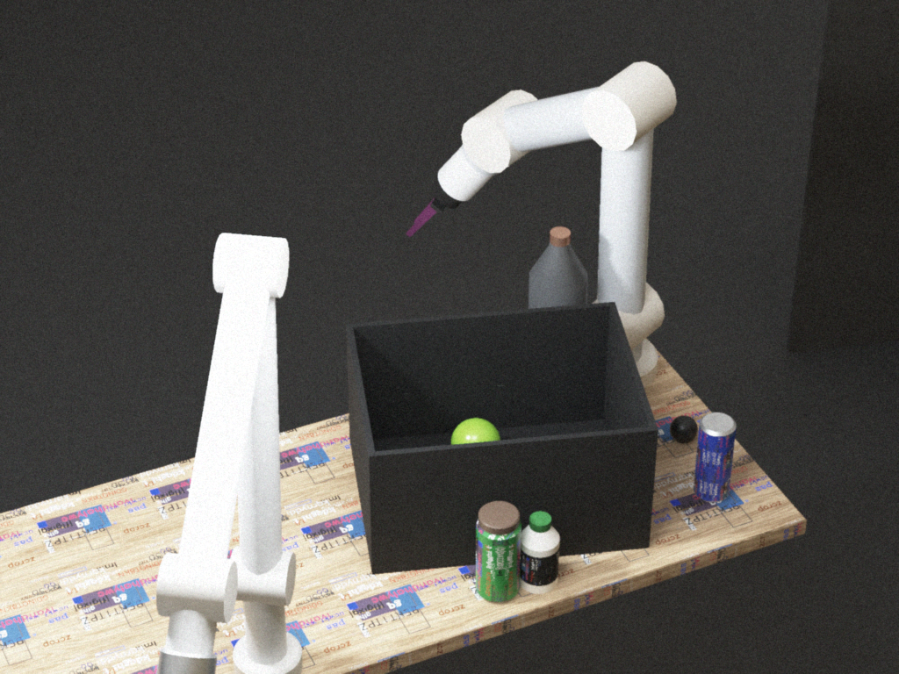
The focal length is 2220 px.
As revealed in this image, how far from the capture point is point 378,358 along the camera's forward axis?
327.3 centimetres

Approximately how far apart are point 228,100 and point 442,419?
242.4cm

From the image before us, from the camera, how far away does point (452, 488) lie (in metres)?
3.059

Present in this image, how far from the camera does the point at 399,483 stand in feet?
9.971

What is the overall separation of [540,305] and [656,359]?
26.8 centimetres

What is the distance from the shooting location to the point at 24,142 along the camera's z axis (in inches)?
214.60

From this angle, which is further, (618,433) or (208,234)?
(208,234)

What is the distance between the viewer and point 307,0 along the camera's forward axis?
6024 millimetres

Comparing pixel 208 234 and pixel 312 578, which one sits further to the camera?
pixel 208 234

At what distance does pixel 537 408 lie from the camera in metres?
3.375

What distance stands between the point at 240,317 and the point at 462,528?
65.6cm

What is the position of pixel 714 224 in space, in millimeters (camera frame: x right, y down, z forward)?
(618, -263, 5177)

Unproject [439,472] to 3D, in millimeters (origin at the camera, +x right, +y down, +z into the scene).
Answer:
(-14, 186, 3038)

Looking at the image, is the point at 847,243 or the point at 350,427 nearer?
the point at 350,427

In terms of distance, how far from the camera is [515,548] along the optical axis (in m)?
3.038

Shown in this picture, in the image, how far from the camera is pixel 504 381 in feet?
10.937

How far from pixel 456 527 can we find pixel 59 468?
1591mm
